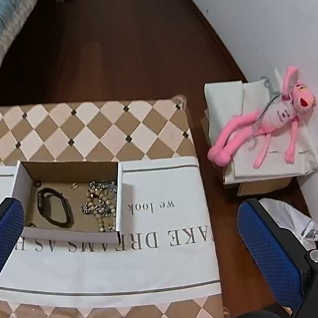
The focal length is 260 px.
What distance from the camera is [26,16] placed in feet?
3.133

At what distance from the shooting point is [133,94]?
1.248 metres

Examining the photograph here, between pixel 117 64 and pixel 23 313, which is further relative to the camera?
pixel 117 64

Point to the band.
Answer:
(54,206)

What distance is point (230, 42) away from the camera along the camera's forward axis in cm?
135.0

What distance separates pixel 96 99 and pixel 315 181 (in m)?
1.037

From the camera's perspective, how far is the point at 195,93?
1289 millimetres

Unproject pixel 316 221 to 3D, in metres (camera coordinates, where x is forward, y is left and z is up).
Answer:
(0.813, -0.586, -0.247)

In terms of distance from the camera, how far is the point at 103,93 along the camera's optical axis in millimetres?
1236

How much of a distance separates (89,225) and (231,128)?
24.25 inches

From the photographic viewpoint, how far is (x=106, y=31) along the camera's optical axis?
5.105 feet

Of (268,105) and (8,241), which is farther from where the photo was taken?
(268,105)

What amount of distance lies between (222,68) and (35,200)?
1318mm

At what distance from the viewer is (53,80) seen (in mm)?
1266

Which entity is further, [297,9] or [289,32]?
[289,32]

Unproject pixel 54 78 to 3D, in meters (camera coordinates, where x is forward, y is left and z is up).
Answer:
(1.272, 0.562, 0.429)

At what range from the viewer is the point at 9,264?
0.364 meters

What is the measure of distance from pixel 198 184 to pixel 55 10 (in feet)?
6.436

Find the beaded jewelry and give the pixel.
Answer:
(99, 198)
